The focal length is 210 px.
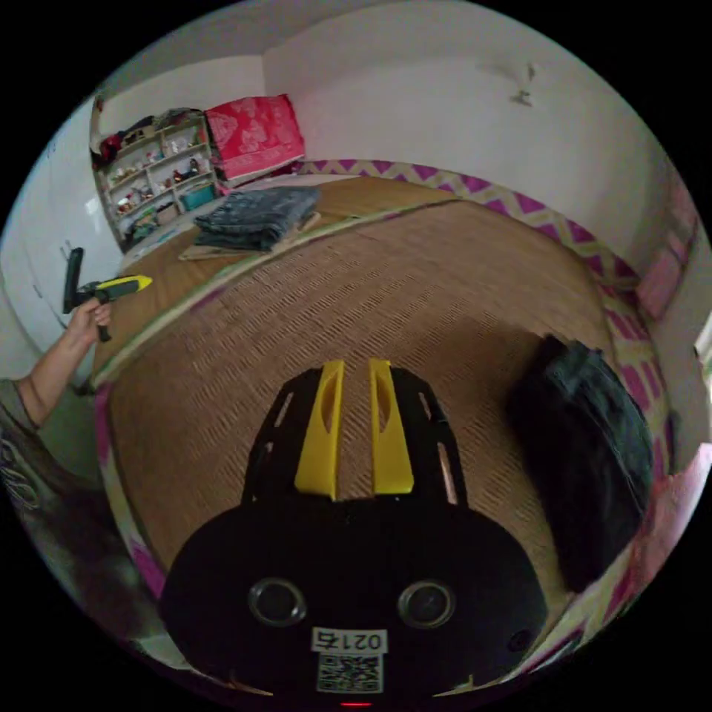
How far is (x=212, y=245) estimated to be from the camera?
2.059 ft

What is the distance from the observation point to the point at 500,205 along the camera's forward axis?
1069 mm
